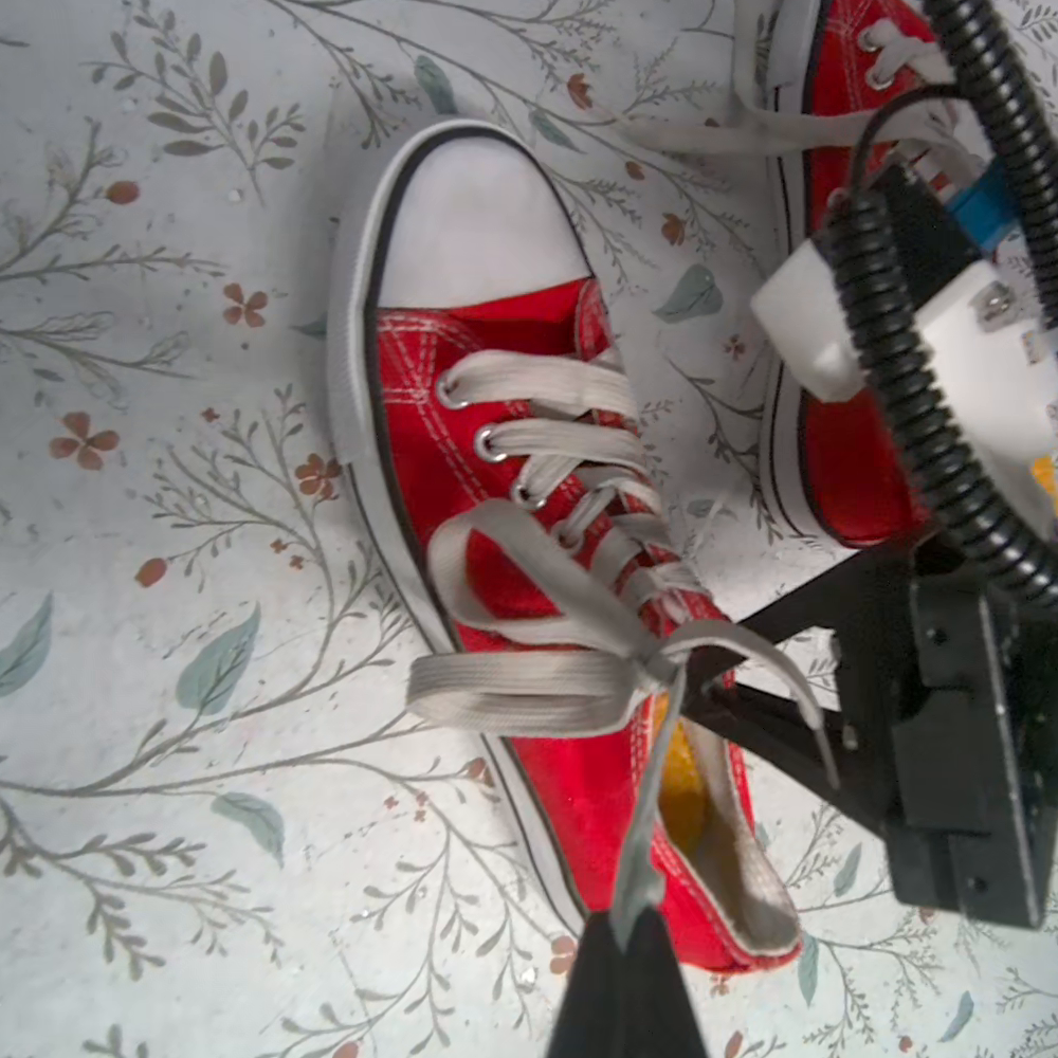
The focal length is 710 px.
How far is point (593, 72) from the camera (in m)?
0.261
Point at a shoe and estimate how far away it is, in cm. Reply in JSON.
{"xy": [482, 403], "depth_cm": 19.8}
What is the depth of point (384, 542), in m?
0.200
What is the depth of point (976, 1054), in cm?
35.5
